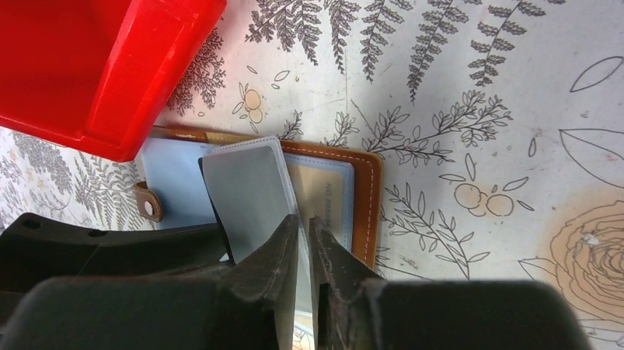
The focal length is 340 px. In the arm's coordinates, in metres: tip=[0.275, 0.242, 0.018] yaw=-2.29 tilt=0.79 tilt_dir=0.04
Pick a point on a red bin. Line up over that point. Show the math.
Red bin: at (83, 54)
Spot straight below the gripper: (313, 217)
Error right in the image ≈ -0.154 m
Error up in the image ≈ 0.075 m
Image right, in the arm's axes = (cos(yaw), sin(yaw)) = (cos(-2.29), sin(-2.29)) = (-0.659, -0.752)
Image up, in the arm's axes = (-sin(yaw), cos(yaw)) = (0.752, -0.659)
Move = error right · image right + error up · image up = -0.154 · (-0.659, -0.752) + 0.075 · (0.752, -0.659) = (0.158, 0.066) m
Goal = tip + move = (0.275, 0.242) + (0.158, 0.066) = (0.433, 0.308) m
Distance to move = √(0.158² + 0.066²) = 0.171 m
Lined up before moving (within 0.02 m)? 0.171 ≥ 0.02, so no
